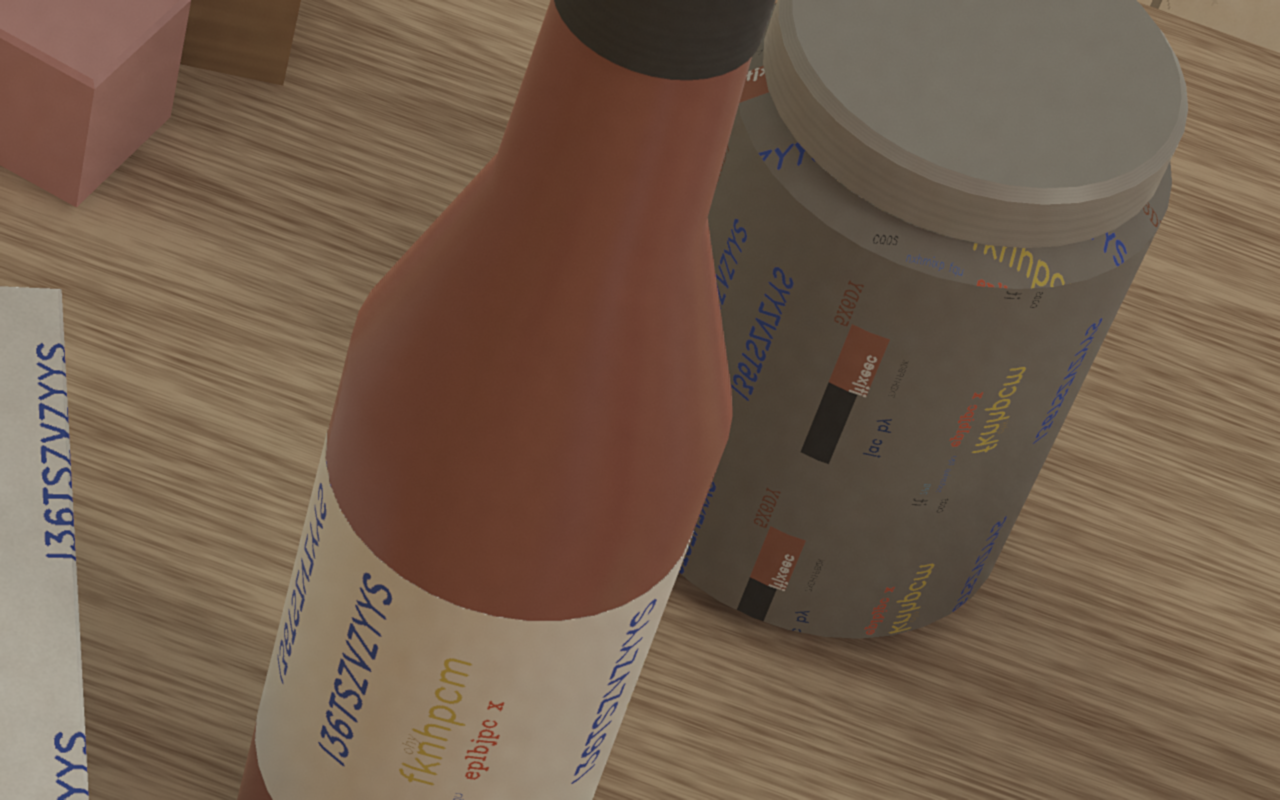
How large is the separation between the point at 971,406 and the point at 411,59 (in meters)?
0.200

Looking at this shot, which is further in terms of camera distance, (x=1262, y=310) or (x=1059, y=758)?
(x=1262, y=310)

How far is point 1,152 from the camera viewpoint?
2.309 feet

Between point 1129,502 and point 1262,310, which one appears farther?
point 1262,310

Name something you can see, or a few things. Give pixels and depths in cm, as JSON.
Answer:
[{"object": "jar", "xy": [918, 288], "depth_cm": 59.4}]

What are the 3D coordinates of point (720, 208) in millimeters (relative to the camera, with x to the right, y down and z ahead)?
(15, -36, 620)

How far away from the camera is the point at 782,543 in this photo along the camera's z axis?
0.647 meters

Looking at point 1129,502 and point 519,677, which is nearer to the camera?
point 519,677

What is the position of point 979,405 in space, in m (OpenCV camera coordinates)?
(0.063, 0.001, 0.618)

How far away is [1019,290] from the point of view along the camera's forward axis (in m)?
0.594

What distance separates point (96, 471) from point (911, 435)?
6.40 inches

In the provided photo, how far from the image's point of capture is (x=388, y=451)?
0.495m

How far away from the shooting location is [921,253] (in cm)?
59.1

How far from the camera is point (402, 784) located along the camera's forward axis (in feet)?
1.771

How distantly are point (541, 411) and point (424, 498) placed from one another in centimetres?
2.5

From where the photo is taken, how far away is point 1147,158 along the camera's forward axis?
1.952ft

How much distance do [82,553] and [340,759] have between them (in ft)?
0.393

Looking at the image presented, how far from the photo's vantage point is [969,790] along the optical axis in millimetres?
655
